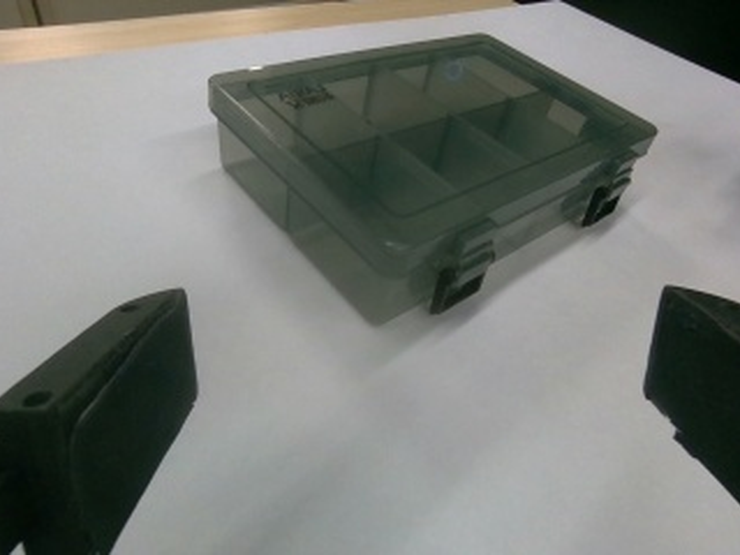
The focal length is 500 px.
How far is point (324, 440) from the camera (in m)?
0.164
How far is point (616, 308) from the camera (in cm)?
23.3
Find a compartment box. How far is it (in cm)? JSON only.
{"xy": [350, 158], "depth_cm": 20.6}
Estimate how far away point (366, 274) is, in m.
0.190
